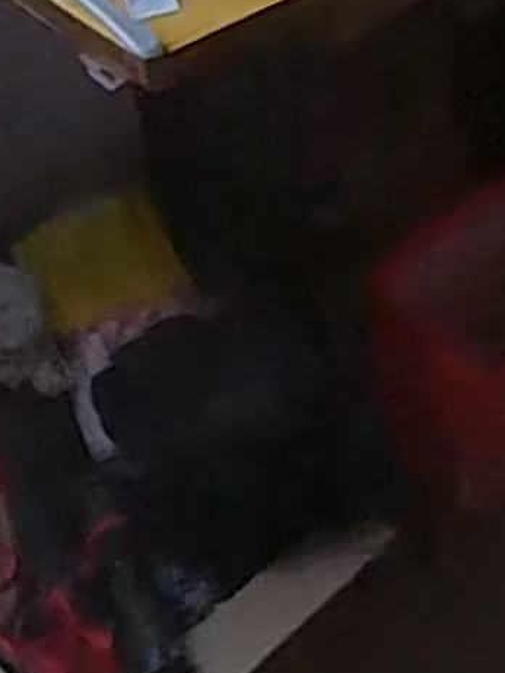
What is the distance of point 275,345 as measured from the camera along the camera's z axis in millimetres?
1066

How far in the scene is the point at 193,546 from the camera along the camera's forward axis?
0.99 m

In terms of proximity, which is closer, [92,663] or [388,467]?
[92,663]

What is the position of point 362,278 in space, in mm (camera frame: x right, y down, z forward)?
(107, -57, 1083)

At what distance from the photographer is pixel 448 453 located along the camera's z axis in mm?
1061

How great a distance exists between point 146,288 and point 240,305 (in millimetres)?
89

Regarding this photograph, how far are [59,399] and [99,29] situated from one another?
562mm

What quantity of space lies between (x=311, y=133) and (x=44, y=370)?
0.34 metres

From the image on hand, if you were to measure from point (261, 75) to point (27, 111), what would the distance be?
0.22 meters

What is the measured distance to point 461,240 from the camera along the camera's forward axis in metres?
1.09

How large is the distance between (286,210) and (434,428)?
9.85 inches

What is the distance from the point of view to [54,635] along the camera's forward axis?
92.0 cm

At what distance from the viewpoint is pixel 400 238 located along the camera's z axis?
109.2 cm

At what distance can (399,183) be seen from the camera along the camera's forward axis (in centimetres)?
109.2

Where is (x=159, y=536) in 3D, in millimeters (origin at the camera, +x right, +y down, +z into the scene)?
(-78, 170, 986)

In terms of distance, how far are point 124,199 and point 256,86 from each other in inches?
6.46

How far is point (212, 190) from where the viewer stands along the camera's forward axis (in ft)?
3.44

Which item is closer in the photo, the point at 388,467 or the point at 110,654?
the point at 110,654

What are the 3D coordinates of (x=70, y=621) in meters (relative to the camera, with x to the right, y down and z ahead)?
(-0.143, 0.224, 0.926)

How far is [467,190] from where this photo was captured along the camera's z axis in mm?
1097

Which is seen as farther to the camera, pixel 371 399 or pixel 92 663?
pixel 371 399
